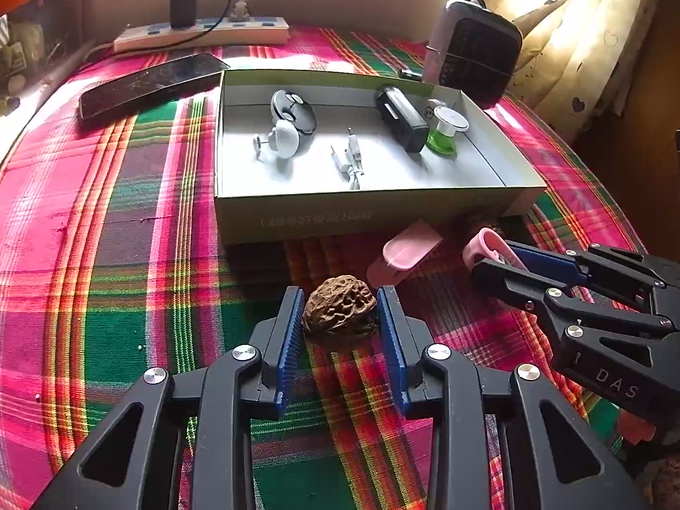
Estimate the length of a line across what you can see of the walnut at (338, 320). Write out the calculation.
True size: about 2.8 cm
Edge pixels: (337, 276), (340, 349)
Apparent size = sqrt((340 - 337)^2 + (349 - 276)^2) = 73 px
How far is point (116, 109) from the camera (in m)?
0.197
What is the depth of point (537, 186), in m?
0.197
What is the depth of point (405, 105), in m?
0.240
